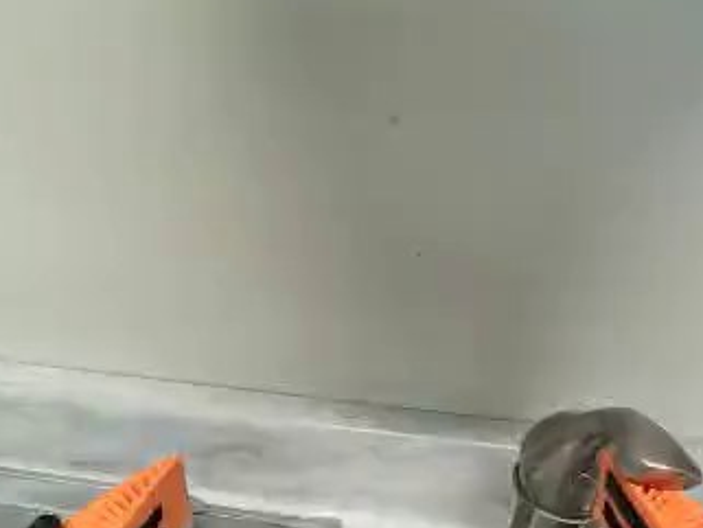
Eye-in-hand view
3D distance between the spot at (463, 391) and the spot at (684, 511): 23.3 cm.
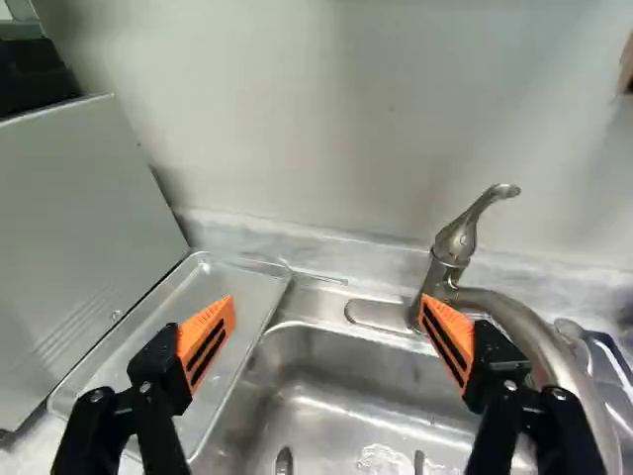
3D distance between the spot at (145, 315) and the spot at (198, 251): 15.8 cm.
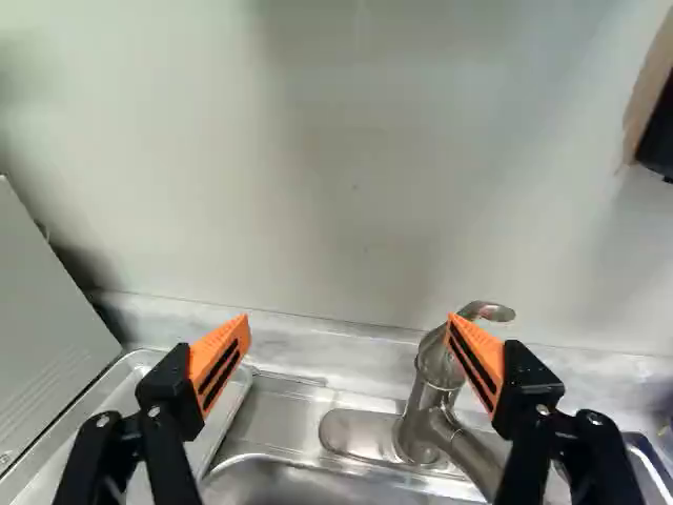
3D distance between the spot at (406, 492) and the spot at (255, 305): 31.5 cm.
